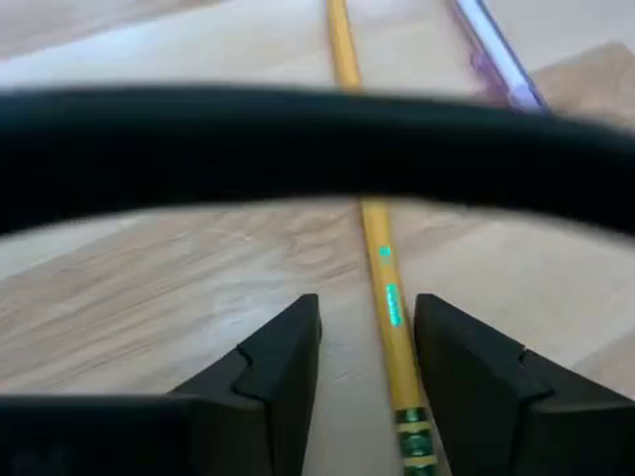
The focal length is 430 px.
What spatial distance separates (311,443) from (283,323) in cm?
3.0

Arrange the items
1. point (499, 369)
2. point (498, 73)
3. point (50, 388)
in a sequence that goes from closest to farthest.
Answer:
point (499, 369) → point (50, 388) → point (498, 73)

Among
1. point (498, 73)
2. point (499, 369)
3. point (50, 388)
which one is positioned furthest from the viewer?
point (498, 73)

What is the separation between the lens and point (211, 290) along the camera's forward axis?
11.2cm

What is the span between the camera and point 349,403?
99 mm

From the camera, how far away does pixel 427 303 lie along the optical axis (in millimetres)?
99

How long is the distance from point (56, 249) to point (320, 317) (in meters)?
0.074

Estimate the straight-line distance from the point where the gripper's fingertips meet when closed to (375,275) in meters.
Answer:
0.011

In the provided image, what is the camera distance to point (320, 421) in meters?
0.097

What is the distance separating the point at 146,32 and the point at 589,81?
0.534 feet

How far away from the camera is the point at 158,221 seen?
0.401ft

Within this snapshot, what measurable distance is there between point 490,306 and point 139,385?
0.292 feet

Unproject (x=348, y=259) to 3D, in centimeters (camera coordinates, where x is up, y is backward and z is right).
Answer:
(-0.6, -11.6, 0.9)

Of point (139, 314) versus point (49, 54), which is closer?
point (139, 314)

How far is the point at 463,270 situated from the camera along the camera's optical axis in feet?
0.378

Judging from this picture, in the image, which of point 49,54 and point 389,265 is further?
point 49,54

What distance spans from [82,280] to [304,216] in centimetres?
6.1

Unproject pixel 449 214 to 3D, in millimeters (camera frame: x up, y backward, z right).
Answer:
(7, -124, 38)

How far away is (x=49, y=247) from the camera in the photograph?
11.8 cm

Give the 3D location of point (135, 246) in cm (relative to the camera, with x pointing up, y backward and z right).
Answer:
(-0.2, -11.8, -5.0)

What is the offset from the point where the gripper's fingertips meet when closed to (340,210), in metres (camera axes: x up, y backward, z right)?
(0.028, -0.015, -0.007)

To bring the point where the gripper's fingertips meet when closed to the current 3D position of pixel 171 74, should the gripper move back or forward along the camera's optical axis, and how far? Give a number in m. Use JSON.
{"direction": "forward", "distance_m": 0.041}

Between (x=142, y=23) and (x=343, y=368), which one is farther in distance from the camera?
(x=142, y=23)

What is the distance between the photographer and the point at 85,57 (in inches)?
6.05

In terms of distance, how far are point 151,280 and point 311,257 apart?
0.043 meters

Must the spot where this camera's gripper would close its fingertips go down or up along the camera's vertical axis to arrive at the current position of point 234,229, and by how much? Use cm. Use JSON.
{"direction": "up", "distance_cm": 2.2}

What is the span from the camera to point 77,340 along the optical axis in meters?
0.106
